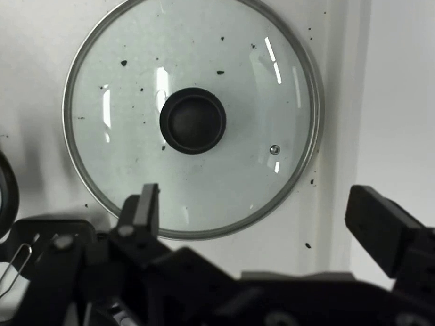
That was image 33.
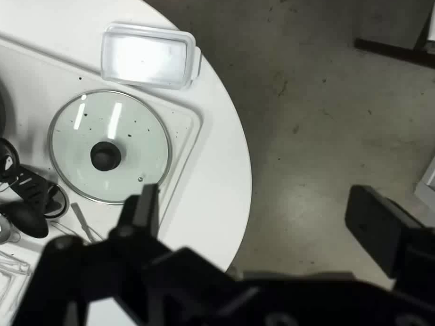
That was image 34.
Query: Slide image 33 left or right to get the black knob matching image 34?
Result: left
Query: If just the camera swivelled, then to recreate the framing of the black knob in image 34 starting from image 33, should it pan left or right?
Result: right
